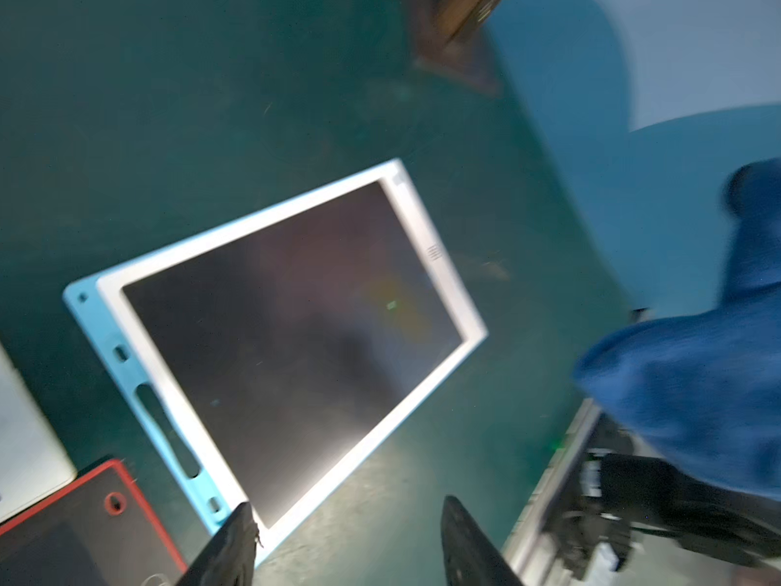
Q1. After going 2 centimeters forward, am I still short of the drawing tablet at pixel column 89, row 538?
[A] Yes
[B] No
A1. A

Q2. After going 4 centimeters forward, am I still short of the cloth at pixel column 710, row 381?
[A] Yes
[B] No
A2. A

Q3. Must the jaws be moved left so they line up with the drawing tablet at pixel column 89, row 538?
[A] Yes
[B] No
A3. A

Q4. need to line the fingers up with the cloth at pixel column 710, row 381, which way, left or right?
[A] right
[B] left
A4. A

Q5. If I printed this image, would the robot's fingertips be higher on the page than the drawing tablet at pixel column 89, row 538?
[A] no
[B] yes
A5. B

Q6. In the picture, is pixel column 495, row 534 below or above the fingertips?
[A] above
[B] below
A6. B

